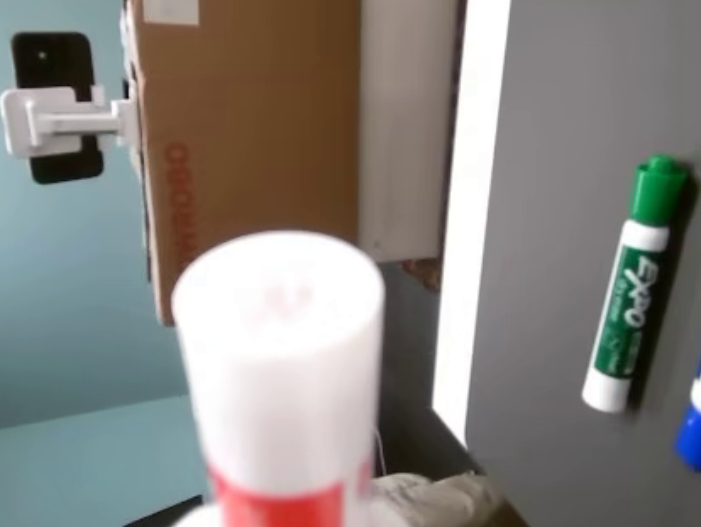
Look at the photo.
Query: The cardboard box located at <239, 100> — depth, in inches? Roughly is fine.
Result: The cardboard box located at <239, 100> sits about 24 in away.
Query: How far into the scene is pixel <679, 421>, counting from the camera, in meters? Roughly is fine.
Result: Roughly 0.27 m.
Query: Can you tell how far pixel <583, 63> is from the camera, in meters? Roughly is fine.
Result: Estimated at 0.29 m.
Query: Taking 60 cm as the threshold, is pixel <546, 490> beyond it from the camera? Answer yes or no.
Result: no
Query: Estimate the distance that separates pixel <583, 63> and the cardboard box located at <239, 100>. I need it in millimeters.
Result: Just about 393 mm.
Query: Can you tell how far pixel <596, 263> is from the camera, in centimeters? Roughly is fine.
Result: Around 30 cm.
